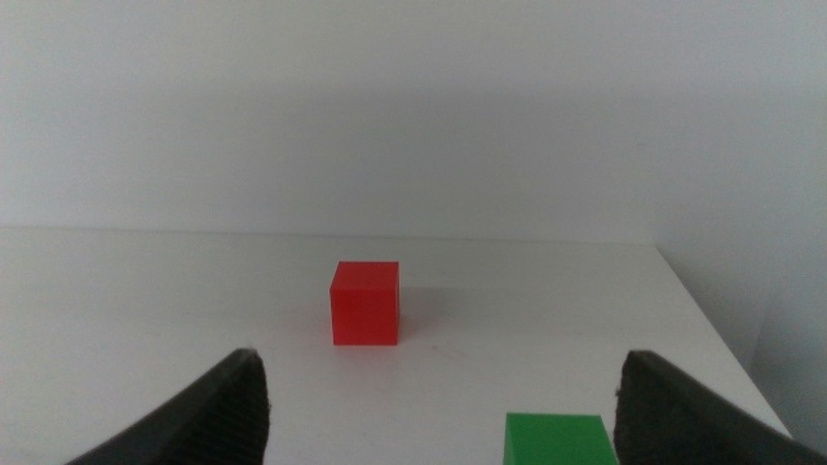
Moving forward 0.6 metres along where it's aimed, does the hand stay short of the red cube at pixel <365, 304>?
No.
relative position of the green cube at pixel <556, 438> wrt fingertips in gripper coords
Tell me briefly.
Shift 0.063 metres to the right, 0.117 metres down and 0.131 metres forward.
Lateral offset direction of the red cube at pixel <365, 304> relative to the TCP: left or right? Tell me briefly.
That's left.
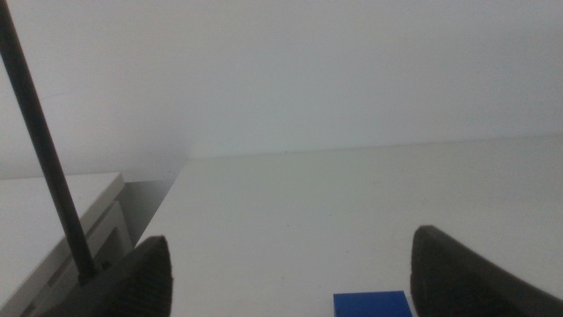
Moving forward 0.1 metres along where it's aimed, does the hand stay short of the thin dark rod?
Yes.
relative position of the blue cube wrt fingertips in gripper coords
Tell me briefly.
Shift 0.058 metres to the right, 0.121 metres down and 0.116 metres forward.
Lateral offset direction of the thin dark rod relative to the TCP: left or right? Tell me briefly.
That's left.
